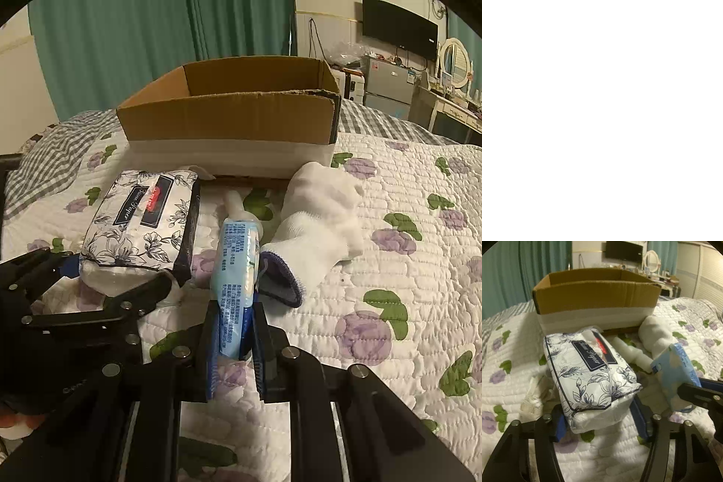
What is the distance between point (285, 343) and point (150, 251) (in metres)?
0.106

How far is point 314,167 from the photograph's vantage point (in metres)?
0.178

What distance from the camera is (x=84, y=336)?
0.296 ft

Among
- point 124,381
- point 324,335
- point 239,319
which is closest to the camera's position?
point 124,381

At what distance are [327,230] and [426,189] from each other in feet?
0.638

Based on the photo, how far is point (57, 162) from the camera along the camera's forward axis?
302mm

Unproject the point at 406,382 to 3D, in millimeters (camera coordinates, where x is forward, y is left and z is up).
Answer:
(106, -118, -98)

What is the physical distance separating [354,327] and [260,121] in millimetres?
170

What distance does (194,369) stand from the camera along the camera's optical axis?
0.228 ft

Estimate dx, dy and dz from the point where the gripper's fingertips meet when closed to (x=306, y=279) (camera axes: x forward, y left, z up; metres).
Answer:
(0.004, -0.042, 0.018)

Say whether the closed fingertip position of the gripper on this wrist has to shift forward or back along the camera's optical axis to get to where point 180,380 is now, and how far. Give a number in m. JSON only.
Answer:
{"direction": "back", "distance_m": 0.063}

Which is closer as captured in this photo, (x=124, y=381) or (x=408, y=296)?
(x=124, y=381)

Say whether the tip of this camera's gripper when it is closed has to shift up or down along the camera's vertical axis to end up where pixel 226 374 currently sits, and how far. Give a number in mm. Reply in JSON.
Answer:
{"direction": "down", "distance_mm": 47}

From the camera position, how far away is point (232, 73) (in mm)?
271

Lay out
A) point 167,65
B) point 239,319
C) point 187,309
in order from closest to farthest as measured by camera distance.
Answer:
point 239,319 < point 187,309 < point 167,65

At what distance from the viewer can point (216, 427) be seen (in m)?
0.105

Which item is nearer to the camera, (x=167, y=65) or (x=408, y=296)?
(x=408, y=296)

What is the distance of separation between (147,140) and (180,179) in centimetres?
6.0

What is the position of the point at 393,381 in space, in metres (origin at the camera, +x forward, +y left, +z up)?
(0.109, -0.107, -0.095)

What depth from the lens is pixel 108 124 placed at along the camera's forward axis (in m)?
0.434

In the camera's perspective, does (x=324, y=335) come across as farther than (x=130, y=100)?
No

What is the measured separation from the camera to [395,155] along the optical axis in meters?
0.256

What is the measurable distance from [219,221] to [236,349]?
14.1cm

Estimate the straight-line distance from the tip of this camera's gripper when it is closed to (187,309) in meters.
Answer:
0.052

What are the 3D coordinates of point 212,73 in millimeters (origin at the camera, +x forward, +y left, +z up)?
(275, 40, 252)

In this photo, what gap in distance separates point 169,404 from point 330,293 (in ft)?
0.450

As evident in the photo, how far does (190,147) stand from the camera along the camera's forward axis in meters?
0.197
